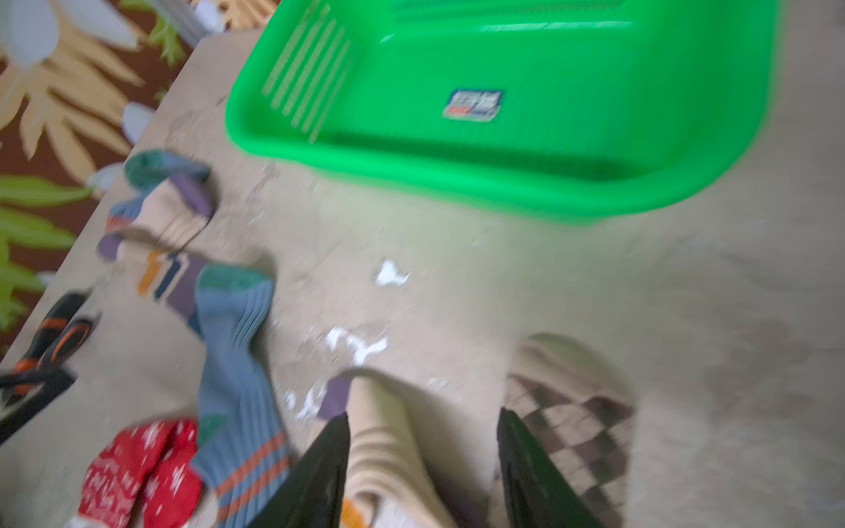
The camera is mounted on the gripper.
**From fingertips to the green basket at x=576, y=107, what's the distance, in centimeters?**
28.6

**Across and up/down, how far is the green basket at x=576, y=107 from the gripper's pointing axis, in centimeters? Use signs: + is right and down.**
[13.8, -8.6]

